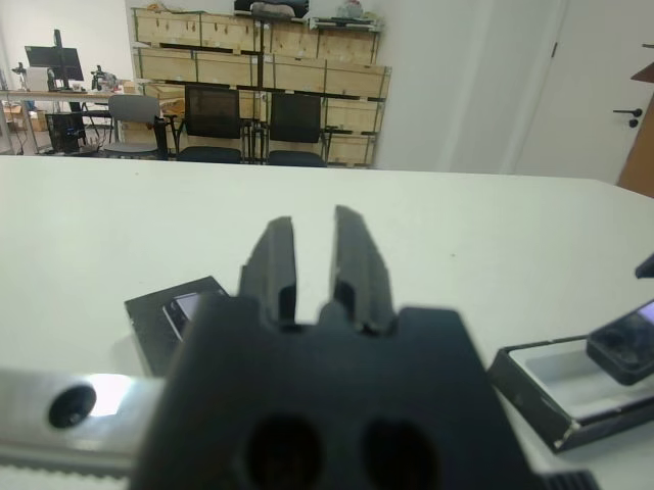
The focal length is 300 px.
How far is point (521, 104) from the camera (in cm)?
190.1
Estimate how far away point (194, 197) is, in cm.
44.9
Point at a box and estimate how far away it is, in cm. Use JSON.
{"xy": [573, 403], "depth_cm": 15.3}
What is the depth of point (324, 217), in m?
0.42
